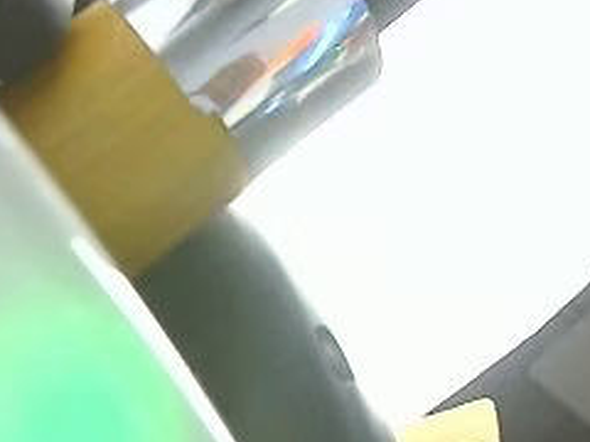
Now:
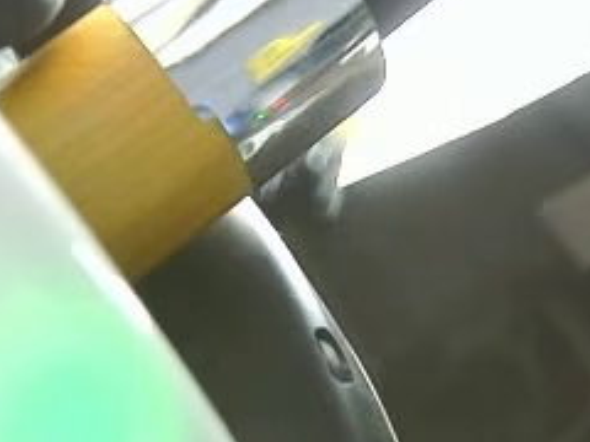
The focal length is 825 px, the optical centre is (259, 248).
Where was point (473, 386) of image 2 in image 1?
out of view
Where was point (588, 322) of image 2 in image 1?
out of view
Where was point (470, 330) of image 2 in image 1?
out of view
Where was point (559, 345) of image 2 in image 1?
out of view
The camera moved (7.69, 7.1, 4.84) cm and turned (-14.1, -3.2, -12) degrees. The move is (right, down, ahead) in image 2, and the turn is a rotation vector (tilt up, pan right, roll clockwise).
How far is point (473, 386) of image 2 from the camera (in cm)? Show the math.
Match in image 1: out of view, so can't triangulate
Depth ≈ 203.6 cm
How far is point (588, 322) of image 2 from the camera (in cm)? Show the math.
Match in image 1: out of view, so can't triangulate
Depth ≈ 201.6 cm
